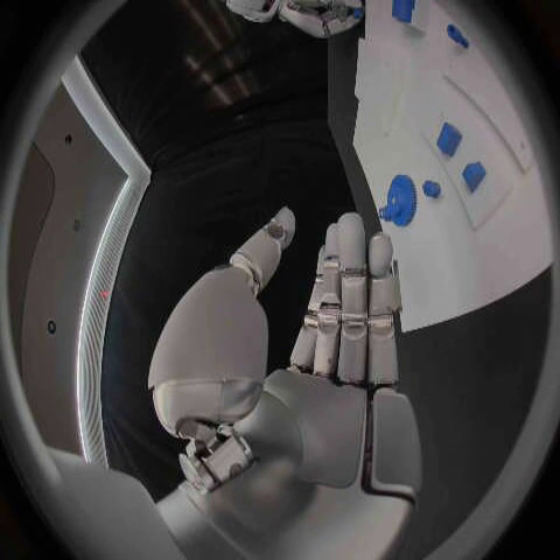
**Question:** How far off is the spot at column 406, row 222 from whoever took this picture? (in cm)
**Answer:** 17.6

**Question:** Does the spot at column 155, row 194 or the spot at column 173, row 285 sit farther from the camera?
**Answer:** spot at column 155, row 194

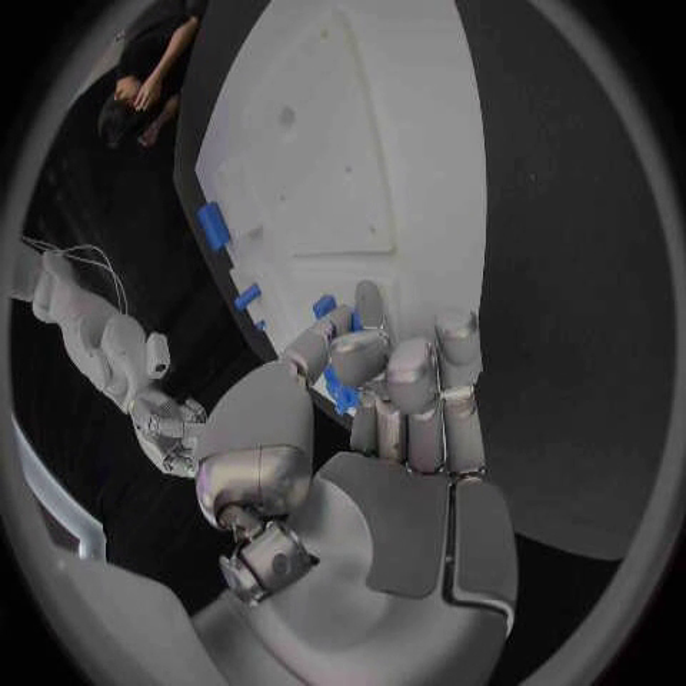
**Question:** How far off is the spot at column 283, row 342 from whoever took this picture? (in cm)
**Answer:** 31.7

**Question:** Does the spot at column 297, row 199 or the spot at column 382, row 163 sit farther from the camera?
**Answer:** spot at column 297, row 199

